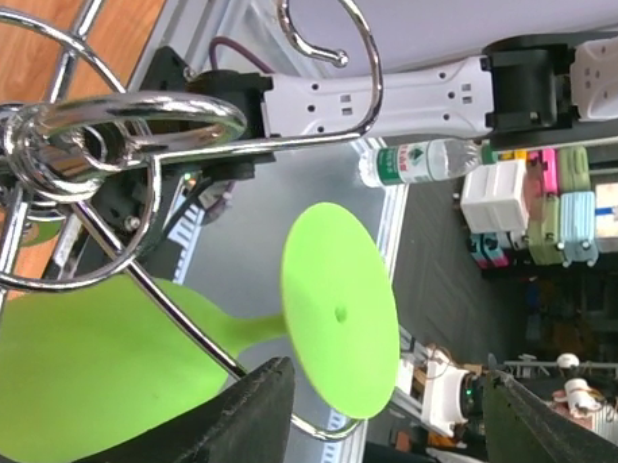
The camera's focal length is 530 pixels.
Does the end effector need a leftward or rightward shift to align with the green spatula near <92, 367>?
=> left
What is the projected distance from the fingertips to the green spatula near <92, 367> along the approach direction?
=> 0.022m
